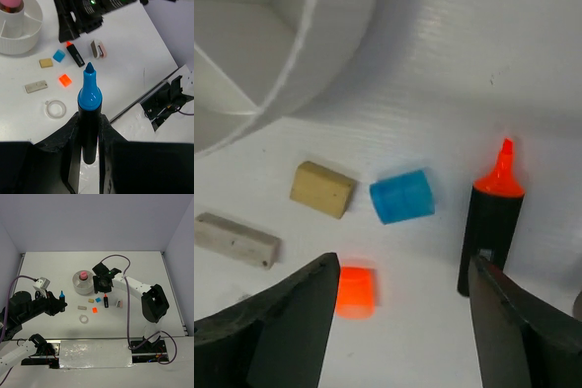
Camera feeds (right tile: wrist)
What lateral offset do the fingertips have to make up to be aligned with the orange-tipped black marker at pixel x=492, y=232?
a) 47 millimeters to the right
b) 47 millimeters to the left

a

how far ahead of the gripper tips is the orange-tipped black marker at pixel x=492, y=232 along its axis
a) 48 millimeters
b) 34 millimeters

a

